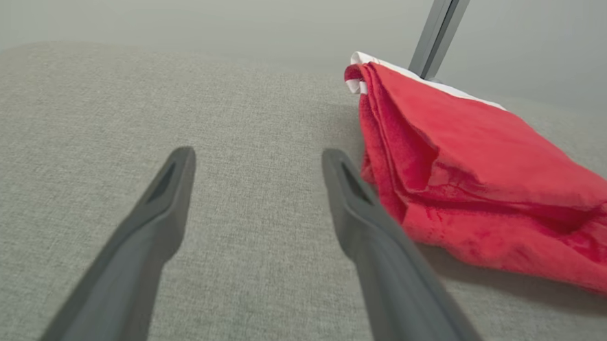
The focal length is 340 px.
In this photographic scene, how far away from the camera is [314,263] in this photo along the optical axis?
18.9cm

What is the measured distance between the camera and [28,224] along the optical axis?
17.8cm

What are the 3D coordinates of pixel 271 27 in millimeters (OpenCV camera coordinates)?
(-60, -279, 629)

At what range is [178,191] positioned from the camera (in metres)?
0.085

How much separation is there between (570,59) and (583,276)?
67.6 cm

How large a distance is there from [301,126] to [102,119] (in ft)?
0.532

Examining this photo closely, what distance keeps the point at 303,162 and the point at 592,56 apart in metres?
0.715

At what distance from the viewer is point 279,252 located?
19.1 centimetres

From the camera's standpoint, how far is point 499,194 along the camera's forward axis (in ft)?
0.564

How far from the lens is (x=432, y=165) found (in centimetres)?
18.8

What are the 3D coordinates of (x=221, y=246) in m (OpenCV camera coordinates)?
(-0.045, 0.042, 0.188)

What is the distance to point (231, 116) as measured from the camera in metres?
0.279

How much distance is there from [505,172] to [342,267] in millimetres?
97

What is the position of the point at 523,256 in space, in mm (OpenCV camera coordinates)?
(104, 41, 172)

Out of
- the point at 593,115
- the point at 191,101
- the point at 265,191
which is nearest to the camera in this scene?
the point at 265,191

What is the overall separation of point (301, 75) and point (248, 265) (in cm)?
24.7

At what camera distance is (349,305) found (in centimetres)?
17.7

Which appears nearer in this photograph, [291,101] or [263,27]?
[291,101]

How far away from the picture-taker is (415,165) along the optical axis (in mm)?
193

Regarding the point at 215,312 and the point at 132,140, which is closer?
the point at 215,312

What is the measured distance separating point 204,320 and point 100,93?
0.755 ft

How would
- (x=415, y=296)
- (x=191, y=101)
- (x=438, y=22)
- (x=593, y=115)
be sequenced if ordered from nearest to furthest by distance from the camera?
(x=415, y=296), (x=191, y=101), (x=593, y=115), (x=438, y=22)
